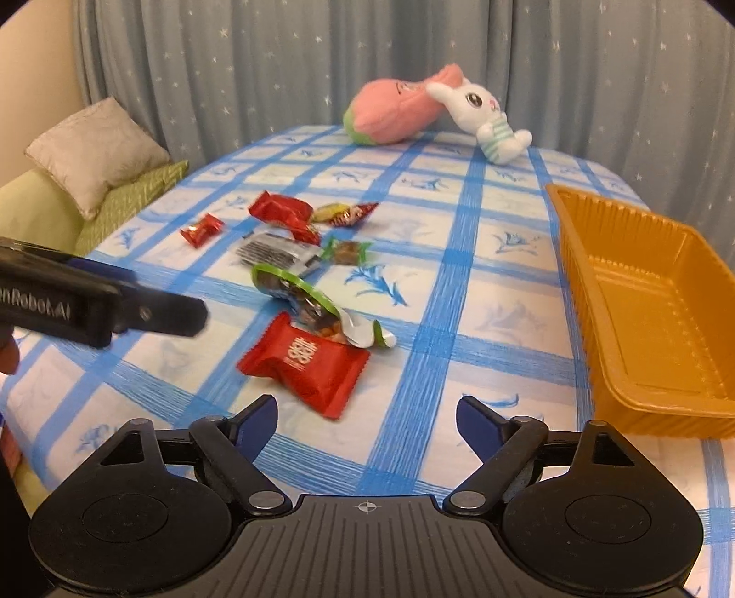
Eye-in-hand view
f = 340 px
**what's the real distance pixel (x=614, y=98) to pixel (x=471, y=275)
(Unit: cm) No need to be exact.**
Roughly 72 cm.

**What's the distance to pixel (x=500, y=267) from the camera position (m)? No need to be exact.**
It's about 0.29 m away.

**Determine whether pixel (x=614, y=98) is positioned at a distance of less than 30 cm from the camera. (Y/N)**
N.

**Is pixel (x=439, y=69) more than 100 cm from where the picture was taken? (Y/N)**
N.

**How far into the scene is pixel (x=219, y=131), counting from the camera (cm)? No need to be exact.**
I'd estimate 90 cm.

